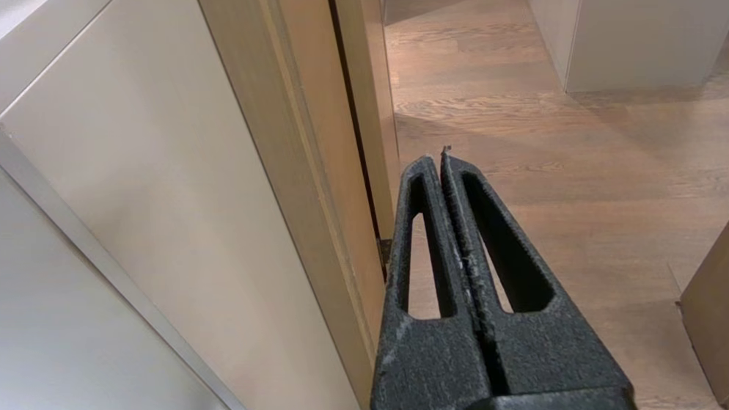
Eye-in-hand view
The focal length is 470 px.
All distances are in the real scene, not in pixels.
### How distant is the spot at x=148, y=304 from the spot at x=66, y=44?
138 millimetres

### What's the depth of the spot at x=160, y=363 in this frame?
304 millimetres

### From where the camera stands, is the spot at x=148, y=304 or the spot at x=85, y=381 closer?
the spot at x=148, y=304

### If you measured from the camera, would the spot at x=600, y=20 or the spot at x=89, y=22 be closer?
the spot at x=89, y=22

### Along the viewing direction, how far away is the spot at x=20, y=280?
242 millimetres

